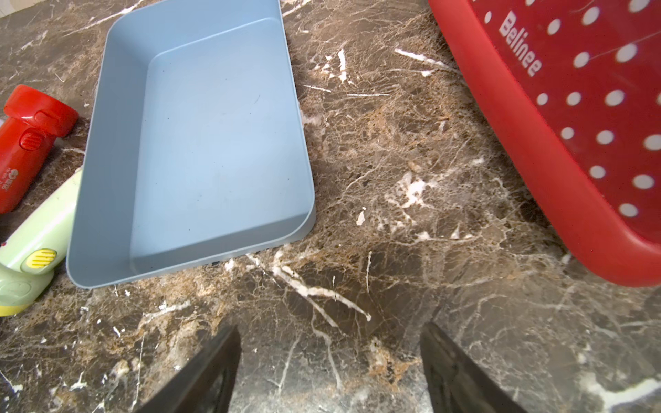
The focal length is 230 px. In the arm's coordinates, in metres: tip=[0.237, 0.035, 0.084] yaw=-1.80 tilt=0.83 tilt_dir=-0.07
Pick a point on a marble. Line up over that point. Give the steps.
Marble: at (432, 240)
Where the gripper would land: (348, 320)
Error right in the picture: about 0.065 m
Error up in the picture: about 0.053 m
Picture right, in the arm's axes = (cos(yaw), sin(yaw)) = (cos(-1.80), sin(-1.80)) = (-0.227, -0.974)
Picture up, in the arm's axes = (-sin(yaw), cos(yaw)) = (0.974, -0.227)
Move = error right * picture right + error up * picture up = 0.065 * (-0.227, -0.974) + 0.053 * (0.974, -0.227) = (0.037, -0.075) m
Target = tip + move = (0.237, 0.035) + (0.037, -0.075) = (0.274, -0.040) m
Length of the move = sqrt(0.037^2 + (-0.075)^2) = 0.084 m
Already lined up (within 0.02 m)? 0.084 >= 0.02, so no
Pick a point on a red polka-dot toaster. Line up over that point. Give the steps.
Red polka-dot toaster: at (558, 63)
Where the gripper would land: (348, 320)
Error right in the picture: about 0.124 m
Error up in the picture: about 0.127 m
Picture right, in the arm's axes = (cos(yaw), sin(yaw)) = (cos(-1.80), sin(-1.80)) = (-0.227, -0.974)
Picture up, in the arm's axes = (-sin(yaw), cos(yaw)) = (0.974, -0.227)
Move = error right * picture right + error up * picture up = 0.124 * (-0.227, -0.974) + 0.127 * (0.974, -0.227) = (0.096, -0.150) m
Target = tip + move = (0.237, 0.035) + (0.096, -0.150) = (0.333, -0.115) m
Length of the move = sqrt(0.096^2 + (-0.150)^2) = 0.178 m
Already lined up (within 0.02 m)? 0.178 >= 0.02, so no
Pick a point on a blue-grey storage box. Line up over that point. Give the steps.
Blue-grey storage box: at (198, 188)
Where the gripper would land: (348, 320)
Error right in the picture: about -0.137 m
Error up in the picture: about 0.103 m
Picture right, in the arm's axes = (cos(yaw), sin(yaw)) = (cos(-1.80), sin(-1.80)) = (-0.227, -0.974)
Picture up, in the arm's axes = (-sin(yaw), cos(yaw)) = (0.974, -0.227)
Move = error right * picture right + error up * picture up = -0.137 * (-0.227, -0.974) + 0.103 * (0.974, -0.227) = (0.131, 0.110) m
Target = tip + move = (0.237, 0.035) + (0.131, 0.110) = (0.368, 0.145) m
Length of the move = sqrt(0.131^2 + 0.110^2) = 0.171 m
Already lined up (within 0.02 m)? 0.171 >= 0.02, so no
